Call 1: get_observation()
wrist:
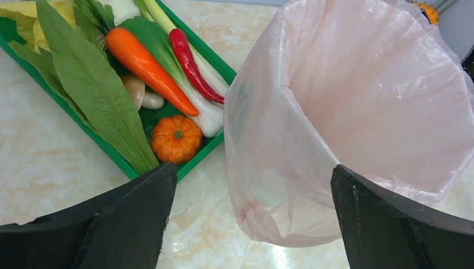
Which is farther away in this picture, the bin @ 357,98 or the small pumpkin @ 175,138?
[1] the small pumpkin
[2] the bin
[1]
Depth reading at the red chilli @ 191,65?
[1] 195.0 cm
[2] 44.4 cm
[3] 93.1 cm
[2]
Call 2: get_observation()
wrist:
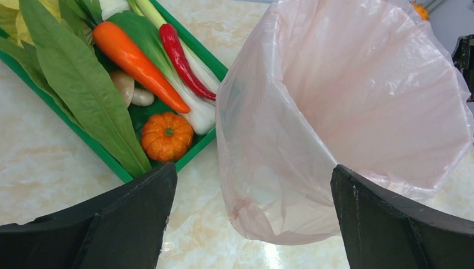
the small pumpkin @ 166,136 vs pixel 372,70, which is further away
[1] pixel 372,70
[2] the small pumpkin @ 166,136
[2]
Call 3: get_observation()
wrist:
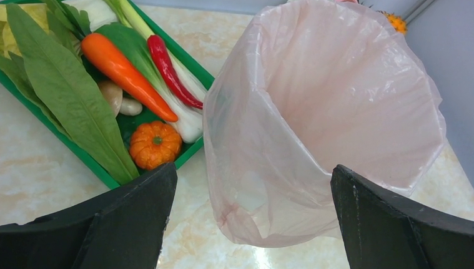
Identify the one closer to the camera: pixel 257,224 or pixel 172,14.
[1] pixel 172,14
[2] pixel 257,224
[2]
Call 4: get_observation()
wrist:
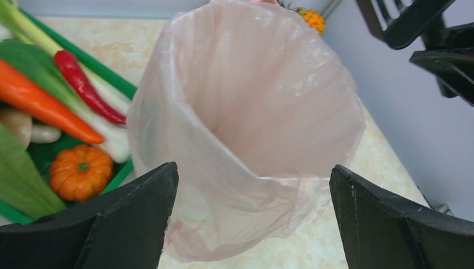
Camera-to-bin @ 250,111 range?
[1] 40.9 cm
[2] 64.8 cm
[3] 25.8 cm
[1]
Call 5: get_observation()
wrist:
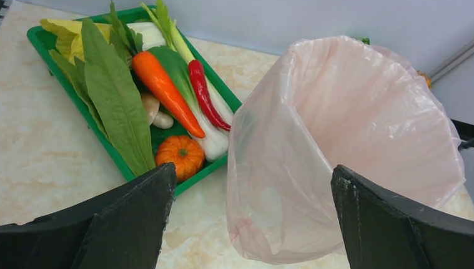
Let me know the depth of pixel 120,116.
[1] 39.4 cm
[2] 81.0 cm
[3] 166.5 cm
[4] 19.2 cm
[1]
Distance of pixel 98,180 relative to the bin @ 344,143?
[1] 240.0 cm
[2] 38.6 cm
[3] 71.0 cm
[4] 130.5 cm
[2]
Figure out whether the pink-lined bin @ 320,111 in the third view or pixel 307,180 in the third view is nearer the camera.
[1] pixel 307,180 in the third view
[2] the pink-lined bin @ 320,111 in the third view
[1]
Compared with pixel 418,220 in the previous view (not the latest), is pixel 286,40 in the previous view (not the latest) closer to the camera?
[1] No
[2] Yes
[1]
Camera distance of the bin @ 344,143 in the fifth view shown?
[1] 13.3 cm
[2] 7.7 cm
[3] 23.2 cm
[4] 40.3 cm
[4]
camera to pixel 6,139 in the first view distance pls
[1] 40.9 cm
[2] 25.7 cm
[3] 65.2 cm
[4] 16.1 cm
[1]
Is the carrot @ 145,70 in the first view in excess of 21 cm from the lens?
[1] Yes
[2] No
[1]
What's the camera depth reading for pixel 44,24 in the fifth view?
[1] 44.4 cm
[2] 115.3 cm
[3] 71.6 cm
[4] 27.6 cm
[1]
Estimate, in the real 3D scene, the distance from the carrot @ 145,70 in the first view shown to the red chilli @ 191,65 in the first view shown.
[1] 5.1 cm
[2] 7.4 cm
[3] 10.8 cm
[2]
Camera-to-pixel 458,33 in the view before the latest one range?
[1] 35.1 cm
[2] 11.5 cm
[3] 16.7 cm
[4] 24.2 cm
[4]
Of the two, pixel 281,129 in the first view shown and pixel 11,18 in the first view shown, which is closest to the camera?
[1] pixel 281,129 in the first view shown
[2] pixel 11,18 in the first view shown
[1]
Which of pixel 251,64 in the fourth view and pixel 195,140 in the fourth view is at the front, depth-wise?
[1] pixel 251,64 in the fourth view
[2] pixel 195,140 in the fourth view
[2]
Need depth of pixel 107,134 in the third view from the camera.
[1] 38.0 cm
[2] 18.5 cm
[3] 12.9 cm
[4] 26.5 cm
[1]
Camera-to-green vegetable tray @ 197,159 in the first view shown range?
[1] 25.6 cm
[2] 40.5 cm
[2]
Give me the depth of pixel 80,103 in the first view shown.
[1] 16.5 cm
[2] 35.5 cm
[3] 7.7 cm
[2]
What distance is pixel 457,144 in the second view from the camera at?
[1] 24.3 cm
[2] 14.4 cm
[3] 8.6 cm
[1]
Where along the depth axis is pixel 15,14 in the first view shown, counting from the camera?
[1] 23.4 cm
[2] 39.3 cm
[2]
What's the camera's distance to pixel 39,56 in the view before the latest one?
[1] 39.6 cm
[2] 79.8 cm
[1]
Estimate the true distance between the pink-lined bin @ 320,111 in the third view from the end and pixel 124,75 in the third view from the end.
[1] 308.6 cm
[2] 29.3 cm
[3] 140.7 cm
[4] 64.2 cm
[2]
